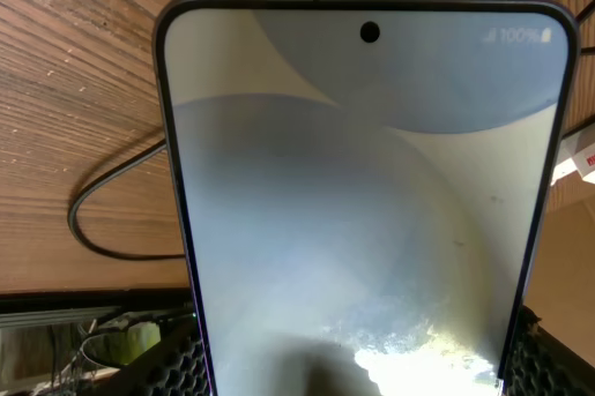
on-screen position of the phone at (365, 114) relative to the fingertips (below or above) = Above.
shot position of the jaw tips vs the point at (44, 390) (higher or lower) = Higher.
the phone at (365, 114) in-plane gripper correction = 5 mm to the right, 57 mm up.
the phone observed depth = 68 mm.
